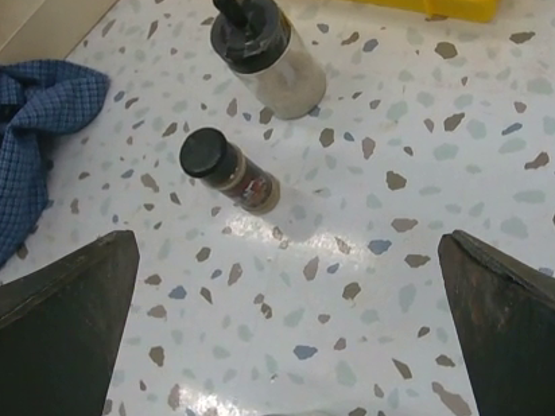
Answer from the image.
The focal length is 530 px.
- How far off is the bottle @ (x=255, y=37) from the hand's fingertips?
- 291 millimeters
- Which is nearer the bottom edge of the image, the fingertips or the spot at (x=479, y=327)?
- the spot at (x=479, y=327)
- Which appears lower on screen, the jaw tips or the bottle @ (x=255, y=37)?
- the jaw tips
